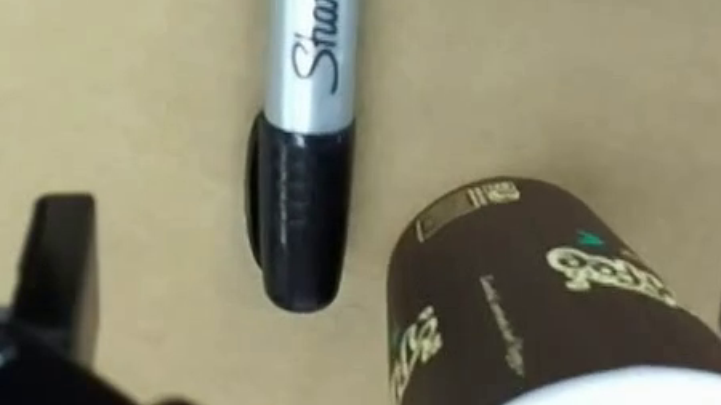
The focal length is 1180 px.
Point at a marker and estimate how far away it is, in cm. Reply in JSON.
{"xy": [298, 152], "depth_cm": 27.7}
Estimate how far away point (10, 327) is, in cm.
11.8
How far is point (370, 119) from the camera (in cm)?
29.5
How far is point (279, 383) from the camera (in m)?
0.324
